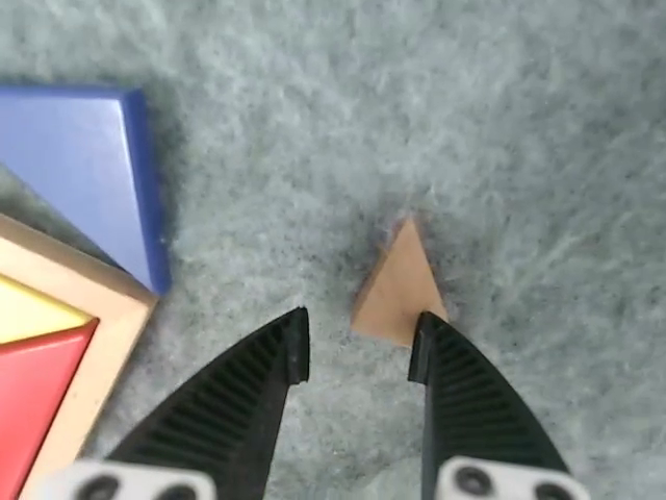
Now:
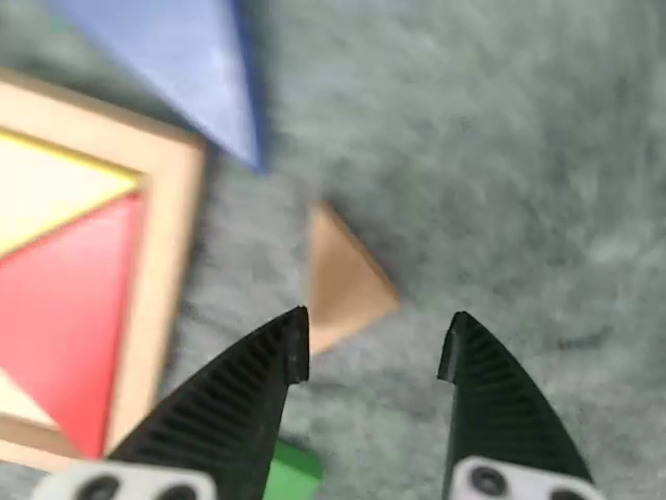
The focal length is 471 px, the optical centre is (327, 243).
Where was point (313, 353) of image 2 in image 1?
hidden
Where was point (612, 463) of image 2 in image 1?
out of view
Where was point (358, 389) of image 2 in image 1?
hidden
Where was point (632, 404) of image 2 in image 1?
out of view
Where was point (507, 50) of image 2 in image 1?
[374, 205]
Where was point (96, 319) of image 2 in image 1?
out of view
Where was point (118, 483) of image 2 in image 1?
on the gripper
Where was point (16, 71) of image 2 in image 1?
out of view
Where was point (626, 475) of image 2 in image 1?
out of view
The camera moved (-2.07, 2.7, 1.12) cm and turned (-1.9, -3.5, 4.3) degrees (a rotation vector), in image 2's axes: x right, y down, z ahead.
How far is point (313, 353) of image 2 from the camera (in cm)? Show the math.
Same point in image 1: hidden, so can't triangulate
Depth by eye ≈ 13.5 cm
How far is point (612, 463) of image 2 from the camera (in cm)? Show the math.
Same point in image 1: out of view, so can't triangulate
Depth by eye ≈ 15.2 cm
